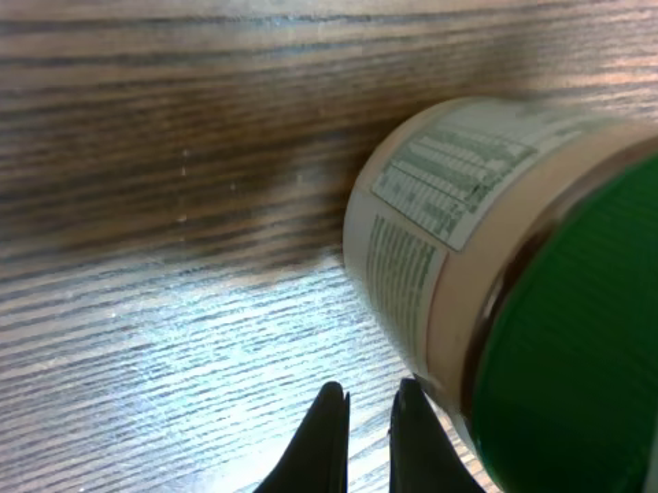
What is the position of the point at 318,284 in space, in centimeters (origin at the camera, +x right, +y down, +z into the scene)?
(-0.3, 1.0, 11.9)

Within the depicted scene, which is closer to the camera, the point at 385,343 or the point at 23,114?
the point at 23,114

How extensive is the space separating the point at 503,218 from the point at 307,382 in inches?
3.41

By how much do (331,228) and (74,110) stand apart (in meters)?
0.06

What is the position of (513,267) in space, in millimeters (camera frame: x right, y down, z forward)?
(26, 3, 60)

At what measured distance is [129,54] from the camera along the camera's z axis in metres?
0.09

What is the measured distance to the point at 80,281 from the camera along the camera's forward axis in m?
0.10

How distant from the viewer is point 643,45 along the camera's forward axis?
120 millimetres

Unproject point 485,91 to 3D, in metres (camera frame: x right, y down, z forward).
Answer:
(0.040, -0.040, 0.112)

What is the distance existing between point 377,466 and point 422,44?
0.14m

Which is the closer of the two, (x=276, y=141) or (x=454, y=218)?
(x=454, y=218)

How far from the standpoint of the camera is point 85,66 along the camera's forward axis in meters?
0.09

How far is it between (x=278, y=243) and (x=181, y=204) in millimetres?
24

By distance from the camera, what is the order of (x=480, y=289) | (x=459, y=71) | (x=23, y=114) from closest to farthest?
(x=480, y=289) → (x=23, y=114) → (x=459, y=71)

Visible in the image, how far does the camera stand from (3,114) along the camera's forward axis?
0.284ft

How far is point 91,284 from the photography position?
0.338 feet

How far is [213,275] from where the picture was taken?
0.11 m

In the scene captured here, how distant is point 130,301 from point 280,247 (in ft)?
0.12

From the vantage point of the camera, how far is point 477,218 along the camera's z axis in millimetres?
68

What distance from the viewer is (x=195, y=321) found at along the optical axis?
0.373ft

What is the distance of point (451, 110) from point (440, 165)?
0.075 ft

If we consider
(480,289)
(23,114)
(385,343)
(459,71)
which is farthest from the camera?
(385,343)

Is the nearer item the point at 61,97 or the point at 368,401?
the point at 61,97
